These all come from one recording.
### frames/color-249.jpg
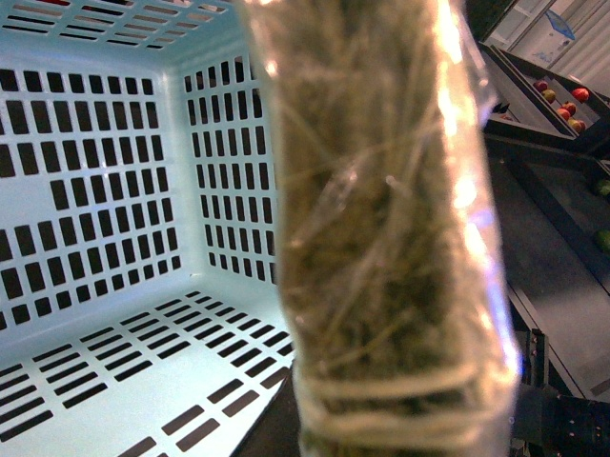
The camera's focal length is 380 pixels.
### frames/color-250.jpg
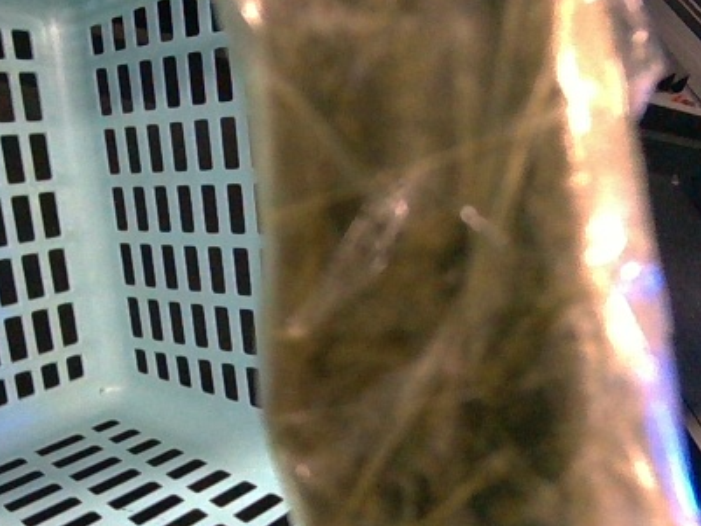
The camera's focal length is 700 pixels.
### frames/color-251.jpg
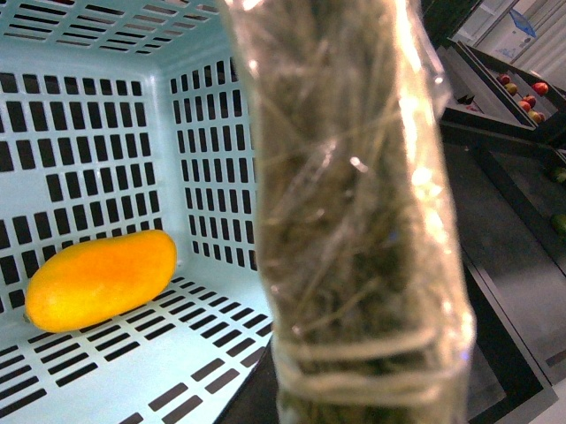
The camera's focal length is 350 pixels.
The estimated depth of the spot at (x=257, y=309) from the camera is 29 cm.
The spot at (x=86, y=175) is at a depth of 29 cm.
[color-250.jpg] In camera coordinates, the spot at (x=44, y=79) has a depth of 33 cm.
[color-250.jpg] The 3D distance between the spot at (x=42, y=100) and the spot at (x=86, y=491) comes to 19 cm.
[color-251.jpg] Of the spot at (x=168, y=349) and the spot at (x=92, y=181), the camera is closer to the spot at (x=168, y=349).
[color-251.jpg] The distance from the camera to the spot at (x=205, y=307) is 30 cm.
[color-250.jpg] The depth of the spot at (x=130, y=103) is 33 cm.
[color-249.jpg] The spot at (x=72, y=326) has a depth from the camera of 30 cm.
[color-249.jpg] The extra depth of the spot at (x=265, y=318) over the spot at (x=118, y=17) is 7 cm.
